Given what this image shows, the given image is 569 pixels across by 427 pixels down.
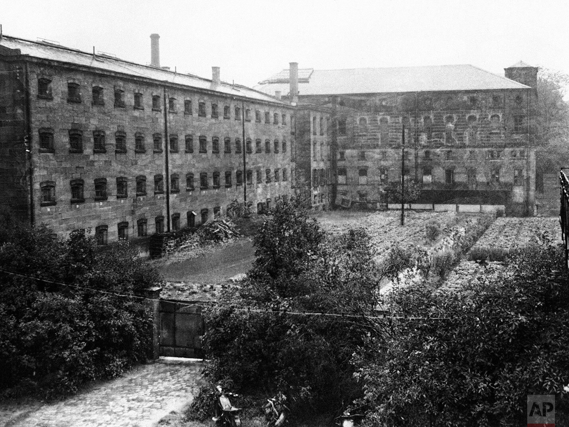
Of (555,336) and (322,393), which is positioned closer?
(555,336)

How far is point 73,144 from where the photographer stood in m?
26.4

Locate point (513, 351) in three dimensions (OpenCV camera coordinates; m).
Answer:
(4.40, 2.64, 11.36)

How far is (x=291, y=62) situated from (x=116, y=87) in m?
28.6

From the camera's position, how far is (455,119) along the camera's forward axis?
53.4 metres

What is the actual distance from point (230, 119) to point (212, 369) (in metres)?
25.8

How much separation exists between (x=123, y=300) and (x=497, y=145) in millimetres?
42431

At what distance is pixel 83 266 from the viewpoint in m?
18.3

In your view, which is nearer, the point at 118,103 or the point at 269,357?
the point at 269,357

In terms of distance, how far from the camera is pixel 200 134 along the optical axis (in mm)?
35698

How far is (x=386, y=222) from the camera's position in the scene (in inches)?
1680

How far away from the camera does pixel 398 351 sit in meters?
12.6

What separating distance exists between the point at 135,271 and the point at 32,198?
302 inches

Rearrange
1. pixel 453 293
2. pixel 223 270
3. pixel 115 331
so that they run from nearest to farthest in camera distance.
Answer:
pixel 453 293 → pixel 115 331 → pixel 223 270

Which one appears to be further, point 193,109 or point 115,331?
point 193,109

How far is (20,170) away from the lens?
2390cm

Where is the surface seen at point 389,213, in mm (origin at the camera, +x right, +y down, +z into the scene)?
(8696, -34, 49275)

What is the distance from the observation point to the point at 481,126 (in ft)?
173

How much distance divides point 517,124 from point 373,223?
18.6m

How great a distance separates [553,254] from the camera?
12813 mm

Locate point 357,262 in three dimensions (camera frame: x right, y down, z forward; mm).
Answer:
(2060, 1399, 16796)

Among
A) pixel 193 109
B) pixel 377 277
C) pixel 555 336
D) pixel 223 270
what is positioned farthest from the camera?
pixel 193 109

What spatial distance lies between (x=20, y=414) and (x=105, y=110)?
1640cm
